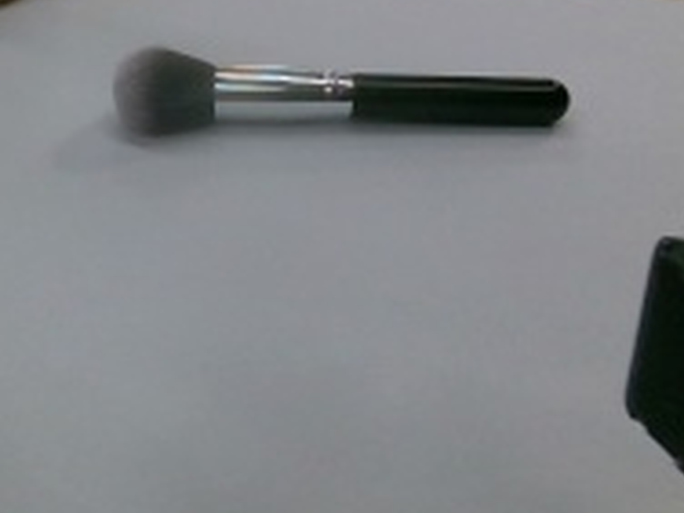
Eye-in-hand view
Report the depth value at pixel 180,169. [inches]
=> 10.6
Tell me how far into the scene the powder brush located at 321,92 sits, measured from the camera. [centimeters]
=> 29.0
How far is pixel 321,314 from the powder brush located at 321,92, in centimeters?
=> 10.2
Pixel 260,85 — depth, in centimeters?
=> 28.7
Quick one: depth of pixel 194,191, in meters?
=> 0.260
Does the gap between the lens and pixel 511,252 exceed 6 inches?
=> yep
